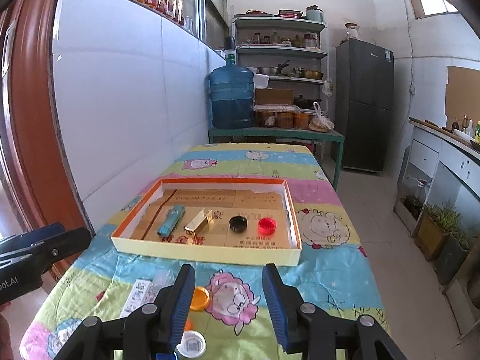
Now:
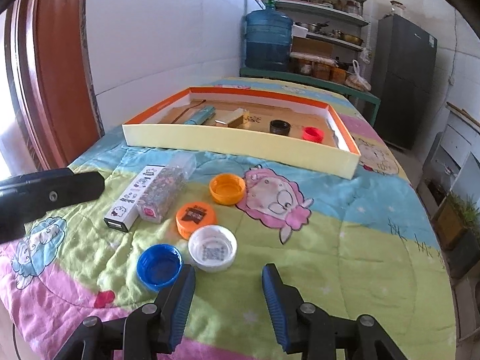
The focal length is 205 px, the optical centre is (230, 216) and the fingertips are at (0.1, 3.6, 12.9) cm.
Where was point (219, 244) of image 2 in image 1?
[195, 340]
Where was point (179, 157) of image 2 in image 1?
[160, 271]
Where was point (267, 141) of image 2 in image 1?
[224, 252]
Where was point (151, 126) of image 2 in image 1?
[134, 241]
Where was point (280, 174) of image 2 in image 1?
[237, 276]
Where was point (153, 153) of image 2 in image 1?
[140, 264]
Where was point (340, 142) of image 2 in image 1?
[291, 226]
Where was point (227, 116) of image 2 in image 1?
[194, 221]
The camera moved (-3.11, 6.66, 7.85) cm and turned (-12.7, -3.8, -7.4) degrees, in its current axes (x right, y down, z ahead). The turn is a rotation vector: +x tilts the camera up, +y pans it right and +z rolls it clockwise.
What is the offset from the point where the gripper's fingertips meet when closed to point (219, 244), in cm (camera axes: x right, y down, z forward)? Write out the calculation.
Match in image 1: (195, 340)
Lens distortion: too large to triangulate
Depth by eye ≈ 13.7 cm
Right of the camera = (x - centre x) * depth / focal length = (219 - 230) * 13.7 / 205 = -0.7 cm
Down from the camera = (y - centre y) * depth / focal length = (244 - 216) * 13.7 / 205 = 1.9 cm
From the fingertips = (right, down, depth) - fingertips = (-0.7, 1.9, 13.7) - (0.1, 3.6, 12.9) = (-0.8, -1.7, 0.8) cm
Between the fingers? maybe
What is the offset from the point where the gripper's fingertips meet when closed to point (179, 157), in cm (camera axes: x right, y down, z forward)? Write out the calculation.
Match in image 1: (160, 271)
Lens distortion: too large to triangulate
Depth by eye ≈ 19.5 cm
Right of the camera ≈ -5.1 cm
Down from the camera ≈ -6.0 cm
From the fingertips = (right, down, depth) - fingertips = (-5.1, -6.0, 19.5) - (0.1, 3.6, 12.9) = (-5.2, -9.6, 6.6) cm
Between the fingers? no
